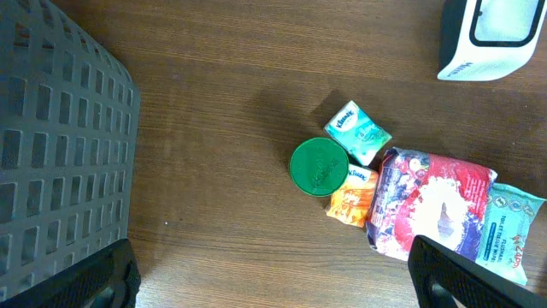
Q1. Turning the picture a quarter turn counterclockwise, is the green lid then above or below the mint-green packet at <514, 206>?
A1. below

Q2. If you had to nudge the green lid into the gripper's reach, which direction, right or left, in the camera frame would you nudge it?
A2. left

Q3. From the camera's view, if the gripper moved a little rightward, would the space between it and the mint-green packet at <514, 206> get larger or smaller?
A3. smaller

